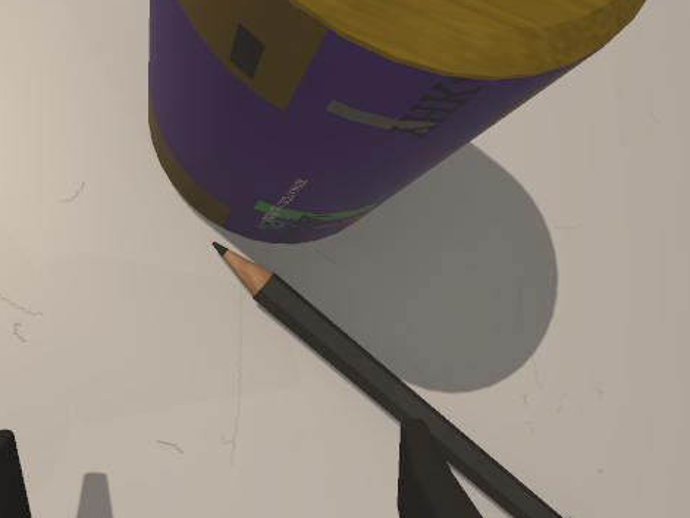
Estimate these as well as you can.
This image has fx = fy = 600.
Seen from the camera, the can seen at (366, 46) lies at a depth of 0.070 m.
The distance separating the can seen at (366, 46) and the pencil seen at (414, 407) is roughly 0.118 m.
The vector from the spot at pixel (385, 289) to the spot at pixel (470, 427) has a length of 0.049 m.
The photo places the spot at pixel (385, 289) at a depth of 0.180 m.
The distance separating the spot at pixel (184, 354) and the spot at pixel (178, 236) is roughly 0.032 m.
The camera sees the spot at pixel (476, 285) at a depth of 0.190 m.
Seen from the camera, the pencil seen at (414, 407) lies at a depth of 0.167 m.
